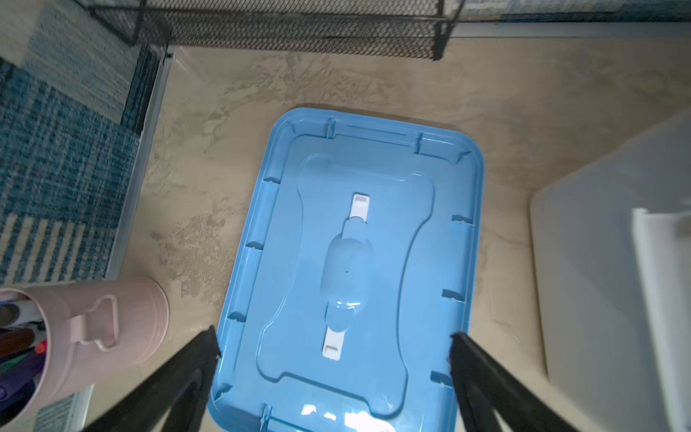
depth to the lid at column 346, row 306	25.8 centimetres
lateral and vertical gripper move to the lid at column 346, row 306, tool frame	1.8 centimetres right and 11.5 centimetres down
